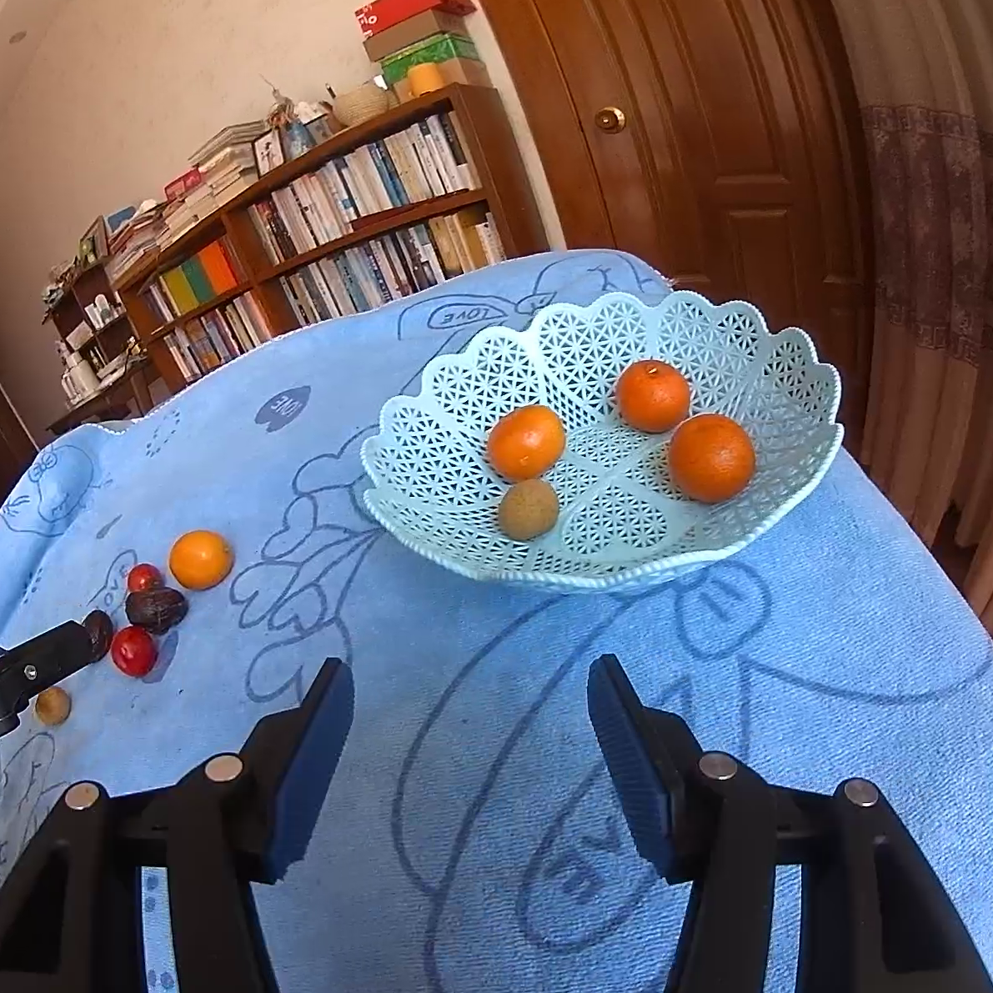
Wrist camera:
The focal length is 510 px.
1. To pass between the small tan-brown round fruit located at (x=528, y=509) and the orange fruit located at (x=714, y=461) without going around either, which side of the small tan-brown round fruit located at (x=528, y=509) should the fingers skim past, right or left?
Right.
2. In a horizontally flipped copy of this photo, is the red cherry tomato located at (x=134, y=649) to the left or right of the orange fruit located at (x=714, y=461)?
Right.
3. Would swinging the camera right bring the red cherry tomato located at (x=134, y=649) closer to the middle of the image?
No.
